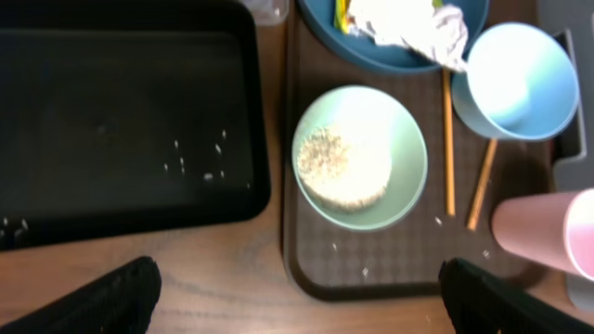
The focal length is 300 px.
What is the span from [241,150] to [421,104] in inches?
7.73

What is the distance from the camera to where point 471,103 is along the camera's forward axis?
28.7cm

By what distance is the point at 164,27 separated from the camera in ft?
0.871

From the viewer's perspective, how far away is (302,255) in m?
0.277

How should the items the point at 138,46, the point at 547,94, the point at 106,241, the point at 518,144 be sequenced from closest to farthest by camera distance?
the point at 106,241 < the point at 138,46 < the point at 547,94 < the point at 518,144

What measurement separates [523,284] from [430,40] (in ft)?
0.897

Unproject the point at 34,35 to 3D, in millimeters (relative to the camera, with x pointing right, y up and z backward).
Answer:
(-221, 110, -249)

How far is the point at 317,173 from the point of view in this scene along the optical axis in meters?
0.275

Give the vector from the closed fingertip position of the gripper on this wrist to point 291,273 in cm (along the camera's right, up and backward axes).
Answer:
(-0.6, -6.0, -17.1)

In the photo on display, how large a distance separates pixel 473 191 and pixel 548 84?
0.135 meters

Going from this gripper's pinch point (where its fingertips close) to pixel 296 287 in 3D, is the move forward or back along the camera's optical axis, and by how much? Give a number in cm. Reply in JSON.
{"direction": "forward", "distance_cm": 16.9}

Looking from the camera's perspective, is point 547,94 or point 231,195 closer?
point 231,195

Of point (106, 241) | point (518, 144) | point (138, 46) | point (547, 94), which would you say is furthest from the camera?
point (518, 144)

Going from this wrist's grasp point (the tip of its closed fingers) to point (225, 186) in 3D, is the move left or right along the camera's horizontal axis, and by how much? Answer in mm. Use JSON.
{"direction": "left", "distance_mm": 64}

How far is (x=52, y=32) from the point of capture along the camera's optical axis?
0.826ft

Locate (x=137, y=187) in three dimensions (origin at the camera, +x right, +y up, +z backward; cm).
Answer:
(-13.6, -1.7, -25.3)

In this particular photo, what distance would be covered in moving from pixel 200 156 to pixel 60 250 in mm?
131

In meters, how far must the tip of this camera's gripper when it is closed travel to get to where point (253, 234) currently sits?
0.183

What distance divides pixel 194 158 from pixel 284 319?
0.543 ft

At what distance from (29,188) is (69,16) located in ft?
0.463

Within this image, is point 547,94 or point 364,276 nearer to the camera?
point 364,276

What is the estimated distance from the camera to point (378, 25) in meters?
0.277

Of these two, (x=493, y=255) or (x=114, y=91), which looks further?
(x=493, y=255)

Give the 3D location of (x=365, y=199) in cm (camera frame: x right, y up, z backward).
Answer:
(6.2, -3.0, -28.3)

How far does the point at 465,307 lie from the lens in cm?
8.2

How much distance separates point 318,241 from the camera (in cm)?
28.1

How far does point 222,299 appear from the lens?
261 millimetres
